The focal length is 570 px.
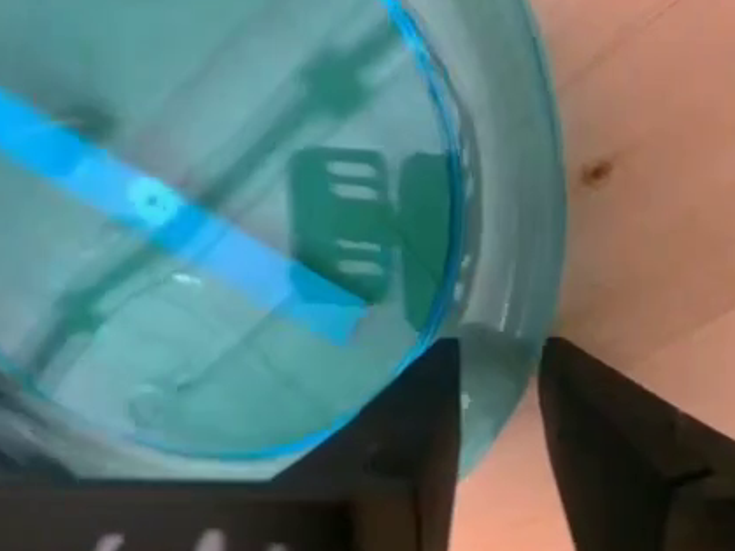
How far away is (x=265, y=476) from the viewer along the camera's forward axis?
13.4 cm

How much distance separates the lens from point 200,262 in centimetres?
12.4

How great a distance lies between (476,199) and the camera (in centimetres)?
10.0

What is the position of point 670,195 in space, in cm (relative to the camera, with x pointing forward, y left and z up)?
(8.5, -4.9, 1.3)

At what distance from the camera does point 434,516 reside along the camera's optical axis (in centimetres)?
7.1

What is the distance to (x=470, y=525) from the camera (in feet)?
0.39

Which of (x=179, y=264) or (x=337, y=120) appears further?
(x=179, y=264)

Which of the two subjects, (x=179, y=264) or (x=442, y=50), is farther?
(x=179, y=264)

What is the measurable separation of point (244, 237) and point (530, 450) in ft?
0.23

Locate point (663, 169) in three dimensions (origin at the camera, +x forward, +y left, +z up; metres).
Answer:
(0.085, -0.047, 0.017)

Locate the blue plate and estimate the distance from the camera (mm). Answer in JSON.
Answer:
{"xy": [183, 200], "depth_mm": 121}

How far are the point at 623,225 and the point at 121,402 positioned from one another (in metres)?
0.12

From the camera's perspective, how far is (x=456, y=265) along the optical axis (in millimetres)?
105

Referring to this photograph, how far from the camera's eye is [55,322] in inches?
5.60

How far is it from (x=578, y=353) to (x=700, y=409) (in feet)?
0.08

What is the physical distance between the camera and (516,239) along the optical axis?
0.10m

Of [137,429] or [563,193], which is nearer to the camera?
[563,193]

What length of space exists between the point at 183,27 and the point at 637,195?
87 mm
